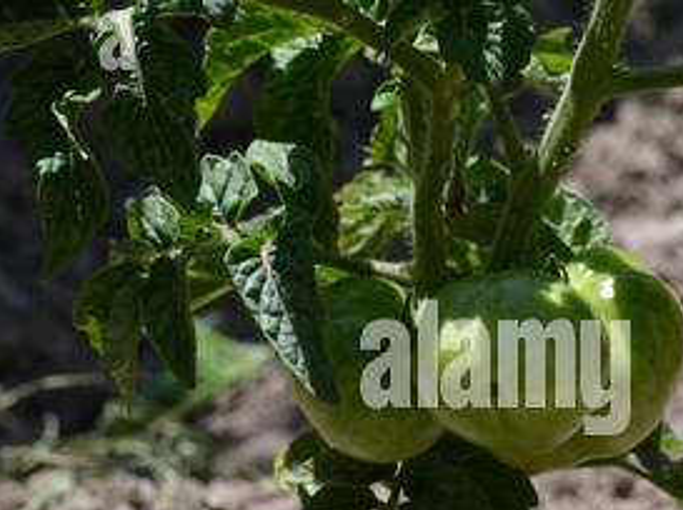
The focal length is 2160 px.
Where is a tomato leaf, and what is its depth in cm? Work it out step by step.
Position in the image: (58, 148)
Edges: (46, 46), (71, 261)
Apparent size = √((71 − 46)² + (261 − 46)²) = 216 px
Physical size ≈ 6.4 cm
Distance = focal length × physical size / apparent size = 2160 × 6.4 / 216 = 64.0 cm
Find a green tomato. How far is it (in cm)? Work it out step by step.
Position in the image: (644, 348)
Edges: (614, 456), (639, 261)
Apparent size = √((639 − 614)² + (456 − 261)²) = 197 px
Physical size ≈ 6.2 cm
Distance = focal length × physical size / apparent size = 2160 × 6.2 / 197 = 68.0 cm
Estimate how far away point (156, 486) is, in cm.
100.5
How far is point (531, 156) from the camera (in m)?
0.71
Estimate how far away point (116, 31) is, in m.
0.63
